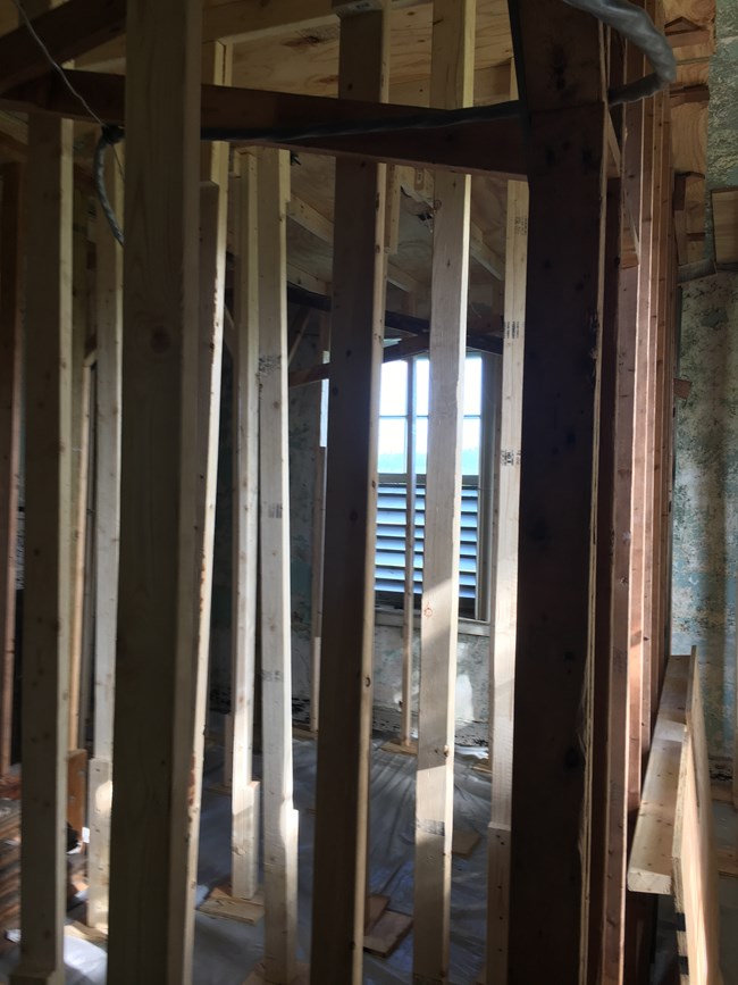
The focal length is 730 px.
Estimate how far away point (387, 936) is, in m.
2.83
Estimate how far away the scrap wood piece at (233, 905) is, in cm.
291.8
